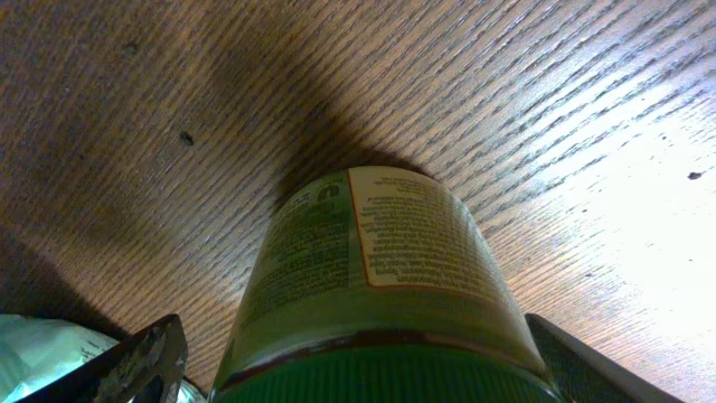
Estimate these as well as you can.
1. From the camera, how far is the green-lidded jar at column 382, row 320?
about 5.5 cm
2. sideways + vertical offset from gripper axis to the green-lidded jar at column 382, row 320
right by 0.5 cm, up by 3.2 cm
